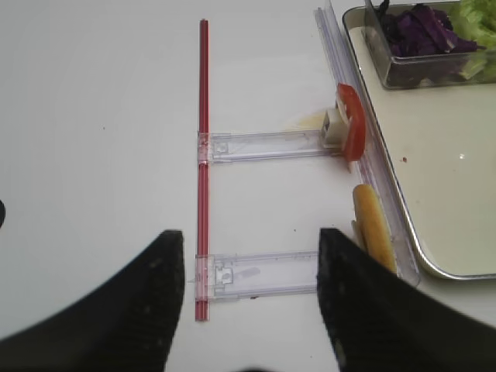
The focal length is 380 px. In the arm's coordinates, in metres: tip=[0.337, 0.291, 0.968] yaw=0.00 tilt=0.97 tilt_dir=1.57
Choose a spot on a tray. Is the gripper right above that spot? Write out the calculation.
Tray: at (436, 132)
Going straight down, the gripper lands at: (248, 357)
Offset right in the image ≈ 0.206 m
Offset up in the image ≈ 0.217 m
Image right, in the arm's axes = (cos(yaw), sin(yaw)) = (cos(0.00), sin(0.00)) = (1.000, 0.000)
Image up, in the arm's axes = (-sin(yaw), cos(yaw)) = (0.000, 1.000)
Move = offset right × image right + offset up × image up = 0.206 × (1.000, 0.000) + 0.217 × (0.000, 1.000) = (0.206, 0.217) m
Goal = tip + move = (0.337, 0.291) + (0.206, 0.217) = (0.543, 0.508) m
Distance to move = √(0.206² + 0.217²) = 0.299 m
Lined up (within 0.02 m)? 0.299 ≥ 0.02, so no
